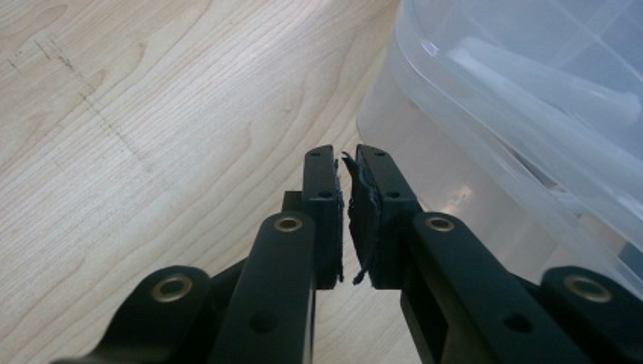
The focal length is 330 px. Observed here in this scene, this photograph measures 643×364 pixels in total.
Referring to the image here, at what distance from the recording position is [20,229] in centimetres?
20.2

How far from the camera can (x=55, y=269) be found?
0.657ft

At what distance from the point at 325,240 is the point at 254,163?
0.150m

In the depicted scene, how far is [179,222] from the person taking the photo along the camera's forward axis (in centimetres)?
21.4

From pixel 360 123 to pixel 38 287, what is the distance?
0.756 ft

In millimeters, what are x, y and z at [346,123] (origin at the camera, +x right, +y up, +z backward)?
(18, 43, -241)

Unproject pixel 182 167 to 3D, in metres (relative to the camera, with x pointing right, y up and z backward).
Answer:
(-0.093, 0.010, -0.221)

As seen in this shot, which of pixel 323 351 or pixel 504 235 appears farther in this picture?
pixel 504 235

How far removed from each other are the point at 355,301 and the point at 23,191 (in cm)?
22.4

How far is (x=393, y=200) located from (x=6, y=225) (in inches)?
9.64

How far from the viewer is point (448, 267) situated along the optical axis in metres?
0.061

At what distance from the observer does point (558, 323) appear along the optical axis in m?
0.057

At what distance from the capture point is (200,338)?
5.6 centimetres

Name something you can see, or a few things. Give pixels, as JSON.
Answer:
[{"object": "box wall", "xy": [531, 97]}]

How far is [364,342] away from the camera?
0.700 feet

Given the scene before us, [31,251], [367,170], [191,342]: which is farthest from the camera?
[31,251]

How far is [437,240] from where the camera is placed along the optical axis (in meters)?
0.070

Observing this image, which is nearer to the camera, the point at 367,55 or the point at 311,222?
the point at 311,222
